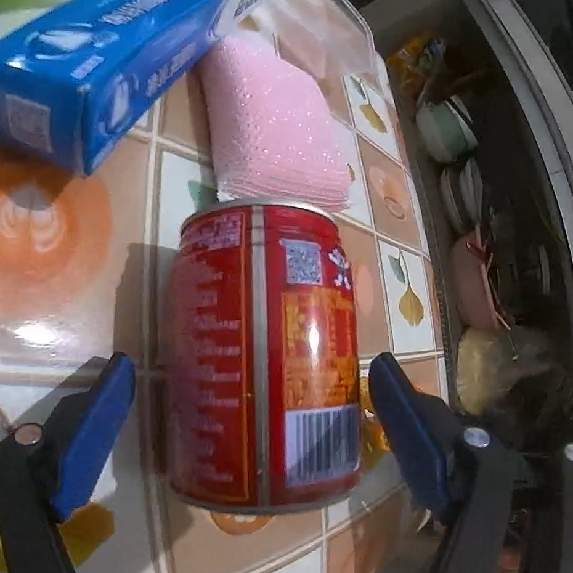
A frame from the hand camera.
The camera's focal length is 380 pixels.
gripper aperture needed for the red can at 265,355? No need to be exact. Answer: Around 6 centimetres, I'd say.
